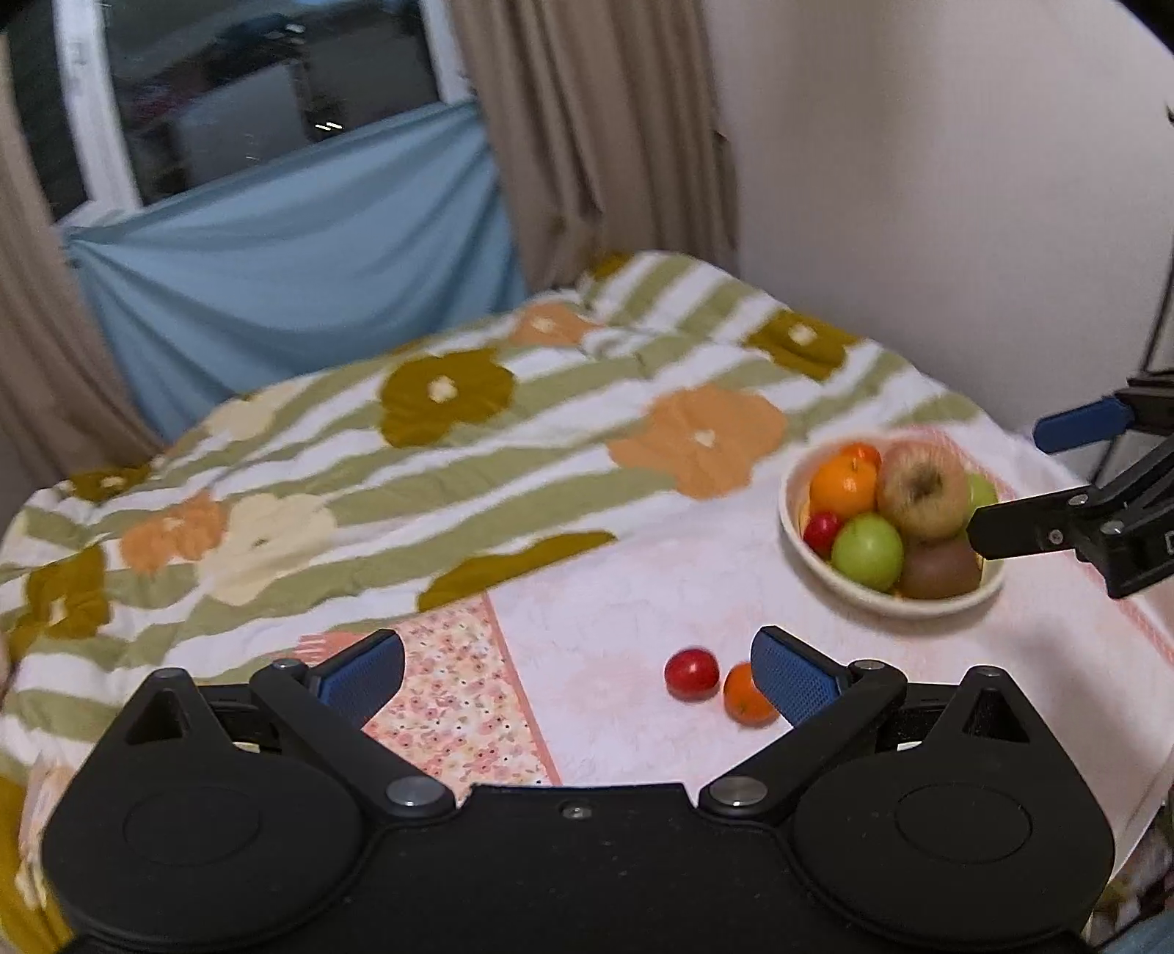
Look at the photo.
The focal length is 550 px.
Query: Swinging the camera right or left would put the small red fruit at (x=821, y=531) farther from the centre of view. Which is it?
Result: Left.
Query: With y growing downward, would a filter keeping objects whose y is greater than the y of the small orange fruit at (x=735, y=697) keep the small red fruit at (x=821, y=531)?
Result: No.
